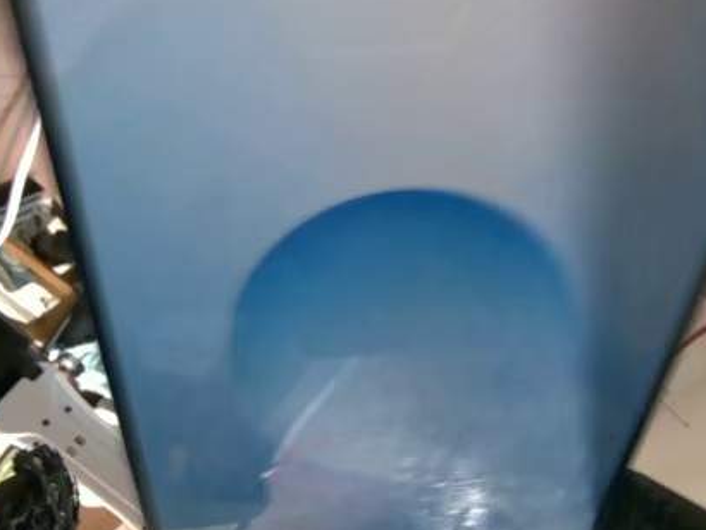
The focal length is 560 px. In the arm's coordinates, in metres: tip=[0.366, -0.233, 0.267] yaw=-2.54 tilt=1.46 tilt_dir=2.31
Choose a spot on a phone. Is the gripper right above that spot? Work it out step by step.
Phone: pixel (405, 184)
Going straight down, the gripper lands at: (332, 498)
Error right in the picture ≈ 0.047 m
Error up in the picture ≈ 0.016 m
Picture right, in the arm's axes = (cos(yaw), sin(yaw)) = (cos(-2.54), sin(-2.54)) = (-0.824, -0.566)
Picture up, in the arm's axes = (-sin(yaw), cos(yaw)) = (0.566, -0.824)
Move = error right × picture right + error up × picture up = 0.047 × (-0.824, -0.566) + 0.016 × (0.566, -0.824) = (-0.030, -0.040) m
New position = tip + move = (0.366, -0.233) + (-0.030, -0.040) = (0.336, -0.273) m
Length of the move = √((-0.030)² + (-0.040)²) = 0.050 m
Lined up (within 0.02 m)? 0.050 ≥ 0.02, so no
